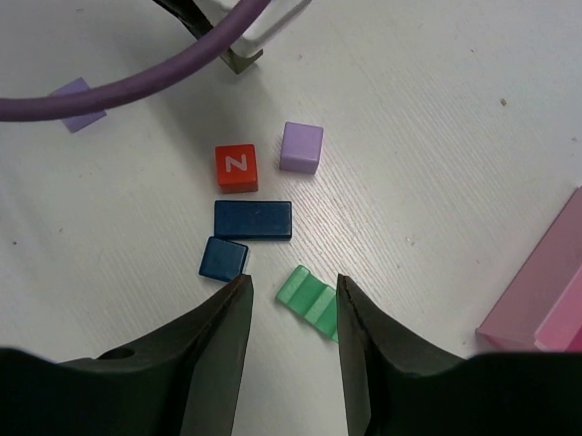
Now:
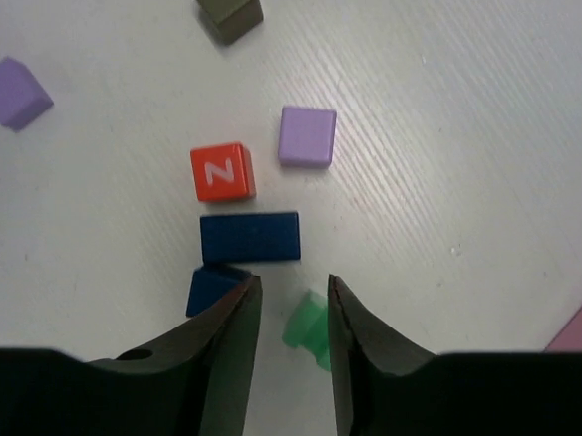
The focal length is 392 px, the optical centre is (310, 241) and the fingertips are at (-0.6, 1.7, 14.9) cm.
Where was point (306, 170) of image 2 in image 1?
[297, 174]
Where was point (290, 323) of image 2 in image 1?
[281, 292]
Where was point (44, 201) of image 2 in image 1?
[85, 186]
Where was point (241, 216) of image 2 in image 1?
[247, 202]
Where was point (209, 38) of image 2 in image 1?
[230, 78]
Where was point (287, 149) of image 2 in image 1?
[287, 151]
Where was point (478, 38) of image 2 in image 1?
[420, 95]
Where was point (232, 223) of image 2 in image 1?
[240, 207]
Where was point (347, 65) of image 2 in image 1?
[329, 104]
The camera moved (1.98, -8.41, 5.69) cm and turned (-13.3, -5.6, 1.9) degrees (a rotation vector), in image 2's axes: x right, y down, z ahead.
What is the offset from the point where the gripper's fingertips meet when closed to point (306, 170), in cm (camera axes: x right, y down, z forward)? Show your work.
In image 1: (297, 174)
Lens distortion: small
Without the rotation = (297, 174) rotated by (13.3, 5.6, -1.9) degrees = (332, 74)
Disparity in y = 74 - 170 = -96 px
Pixels from centre = 74 - 241 = -167 px
Depth = (focal length * move down - pixels from centre * move ahead) / disparity = (392 * (-8.41) - (-167) * 5.69) / (-96) = (-3296.72 - (-950.23)) / (-96) = -2346.49 / (-96) = 24.4 cm
Right of the camera = (x - centre x) * depth / focal length = (306 - 310) * 24.4 / 392 = -0.2 cm
Down from the camera = (y - centre y) * depth / focal length = (170 - 241) * 24.4 / 392 = -4.4 cm
From the fingertips = (right, down, depth) - fingertips = (-0.2, -4.4, 24.4) - (-0.6, 1.7, 14.9) = (0.4, -6.1, 9.5) cm
Would closing now pinch that exact spot? no
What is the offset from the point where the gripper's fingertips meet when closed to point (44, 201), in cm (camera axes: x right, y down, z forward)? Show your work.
In image 1: (85, 186)
Lens distortion: small
Without the rotation = (85, 186) rotated by (13.3, 5.6, -1.9) degrees = (119, 101)
Disparity in y = 101 - 201 = -100 px
Pixels from centre = 101 - 241 = -140 px
Depth = (focal length * move down - pixels from centre * move ahead) / disparity = (392 * (-8.41) - (-140) * 5.69) / (-100) = (-3296.72 - (-796.6)) / (-100) = -2500.12 / (-100) = 25.0 cm
Right of the camera ≈ -17.2 cm
Down from the camera ≈ -2.6 cm
From the fingertips = (right, down, depth) - fingertips = (-17.2, -2.6, 25.0) - (-0.6, 1.7, 14.9) = (-16.6, -4.3, 10.1) cm
Would closing now pinch that exact spot? no
